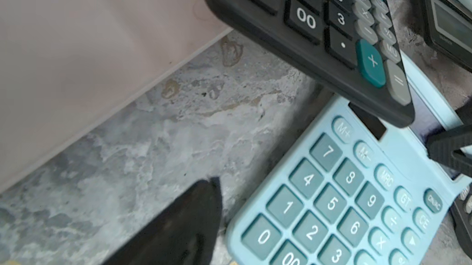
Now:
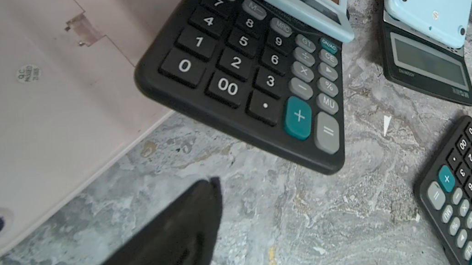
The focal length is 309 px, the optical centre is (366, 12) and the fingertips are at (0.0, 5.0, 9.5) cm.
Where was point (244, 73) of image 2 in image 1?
[316, 6]
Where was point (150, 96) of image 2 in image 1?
[222, 17]
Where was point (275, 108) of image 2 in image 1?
[351, 49]
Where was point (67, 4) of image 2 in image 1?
out of view
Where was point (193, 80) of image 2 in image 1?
[274, 6]
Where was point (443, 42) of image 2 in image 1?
out of view
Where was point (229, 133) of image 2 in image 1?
[307, 72]
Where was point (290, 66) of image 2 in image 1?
[352, 7]
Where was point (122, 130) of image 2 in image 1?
[149, 60]
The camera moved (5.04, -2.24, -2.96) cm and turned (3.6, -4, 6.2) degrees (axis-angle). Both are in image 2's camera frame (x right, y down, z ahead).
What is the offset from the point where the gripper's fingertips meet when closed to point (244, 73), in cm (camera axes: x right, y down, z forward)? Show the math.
Same point in image 1: (316, 6)
Lens distortion: small
Without the rotation = (316, 6) rotated by (-3.6, 4, -6.2) degrees = (339, 30)
Disparity in x = 339 - 244 = 95 px
Pixels from centre = 339 - 366 = -27 px
Depth = (focal length × move right - pixels from centre × move ahead) / disparity = (309 × 5.04 - (-27) × (-2.96)) / 95 = (1557.36 - 79.92) / 95 = 1477.44 / 95 = 15.6 cm
Right of the camera ≈ -6.2 cm
Down from the camera ≈ 2.9 cm
From the fingertips = (right, down, depth) - fingertips = (-6.2, 2.9, 15.6) - (0.0, 5.0, 9.5) = (-6.2, -2.1, 6.1) cm
Between the fingers? no
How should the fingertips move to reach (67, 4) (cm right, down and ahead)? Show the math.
Same point in image 1: out of view, so can't triangulate
Estimated depth ≈ 15.4 cm
Right of the camera = (x - centre x) × depth / focal length = (67 - 366) × 15.4 / 309 = -14.9 cm
Down from the camera = (y - centre y) × depth / focal length = (4 - 12) × 15.4 / 309 = -0.4 cm
From the fingertips = (right, down, depth) - fingertips = (-14.9, -0.4, 15.4) - (0.0, 5.0, 9.5) = (-14.9, -5.4, 5.9) cm
Between the fingers? no
